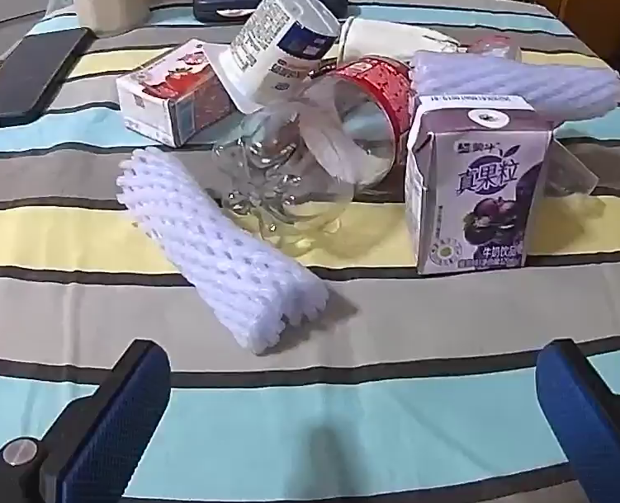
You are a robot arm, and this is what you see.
* **farther from lens, the point at (465, 89) or the point at (310, 232):** the point at (310, 232)
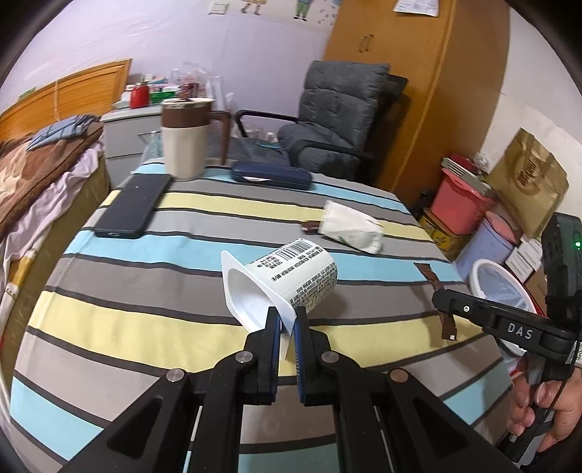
* **farther from lens, the point at (309, 354) or the point at (139, 261):** the point at (139, 261)
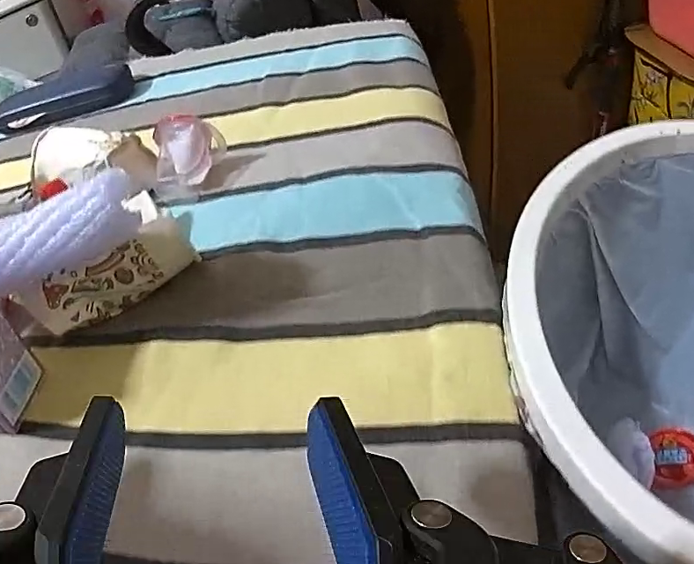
* **farther from lens, the point at (461, 85) or the point at (235, 79):** the point at (461, 85)
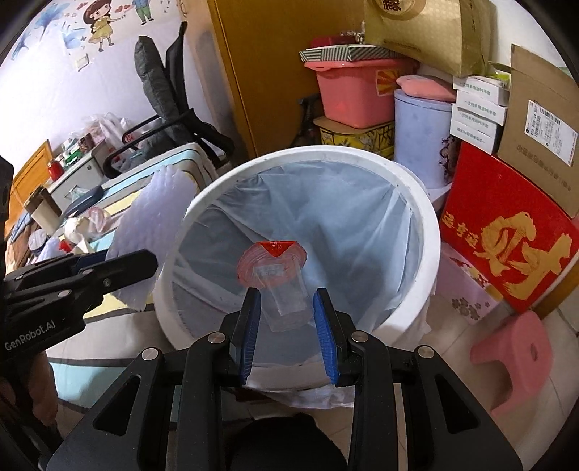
* **farther from lens, the point at (127, 127) or the point at (446, 145):** the point at (127, 127)
